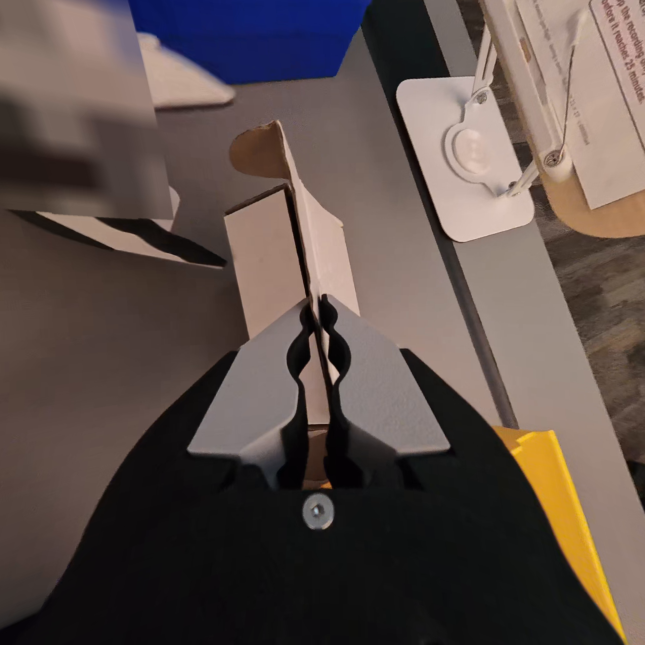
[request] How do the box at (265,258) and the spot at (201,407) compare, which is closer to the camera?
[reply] The spot at (201,407)
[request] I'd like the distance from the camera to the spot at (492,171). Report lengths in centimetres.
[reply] 37.2 cm
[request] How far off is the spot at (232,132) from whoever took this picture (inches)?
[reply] 11.3 in
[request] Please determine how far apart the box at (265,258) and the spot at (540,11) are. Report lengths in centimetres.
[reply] 28.1 cm
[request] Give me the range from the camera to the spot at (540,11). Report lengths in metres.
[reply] 0.204 m
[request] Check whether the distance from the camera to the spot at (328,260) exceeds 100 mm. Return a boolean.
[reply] True
